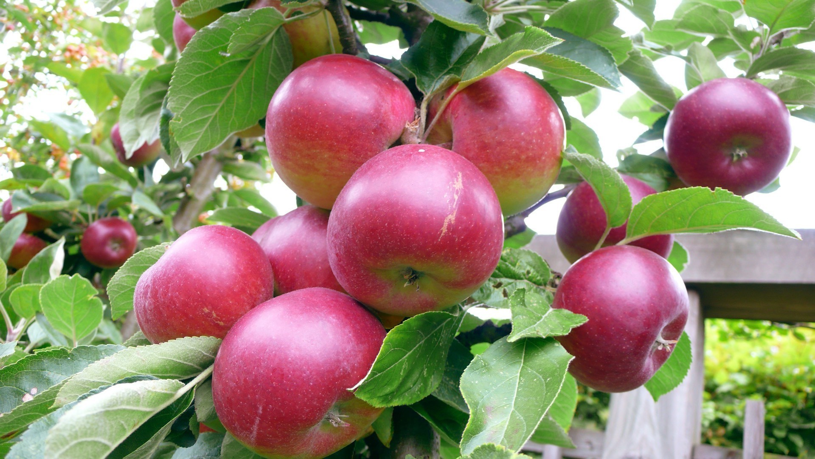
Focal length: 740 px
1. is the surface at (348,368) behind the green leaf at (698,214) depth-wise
no
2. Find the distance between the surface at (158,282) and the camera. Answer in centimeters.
Estimated at 33.5 cm.
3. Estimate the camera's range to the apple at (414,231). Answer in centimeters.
That's 29.9 cm.
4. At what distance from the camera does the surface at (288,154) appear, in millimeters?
Roughly 354 mm from the viewpoint.
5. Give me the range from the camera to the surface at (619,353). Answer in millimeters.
Close to 346 mm.
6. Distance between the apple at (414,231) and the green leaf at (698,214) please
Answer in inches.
Best guess: 6.0 in.
